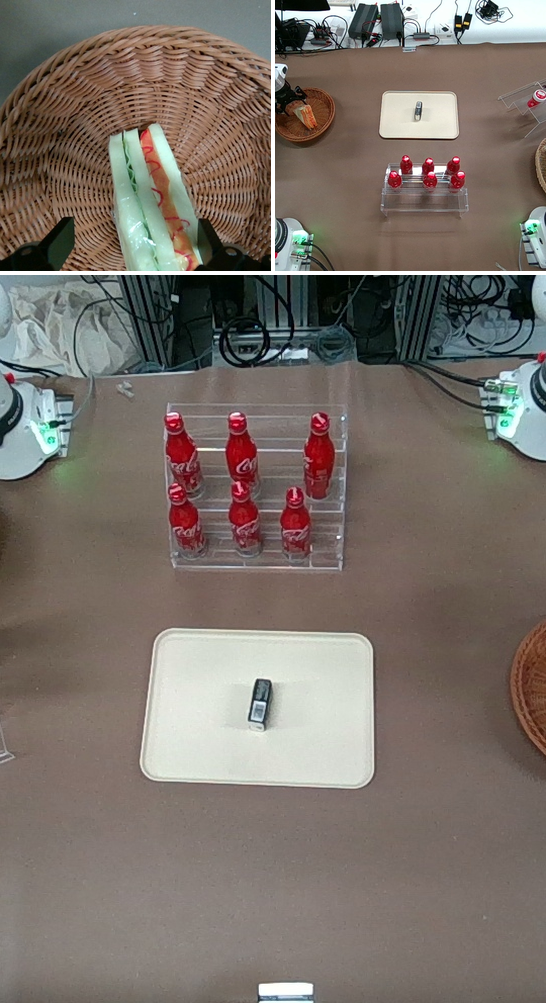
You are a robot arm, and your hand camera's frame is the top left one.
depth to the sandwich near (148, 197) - 6 in
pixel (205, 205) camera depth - 9 in
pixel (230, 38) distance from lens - 8 in
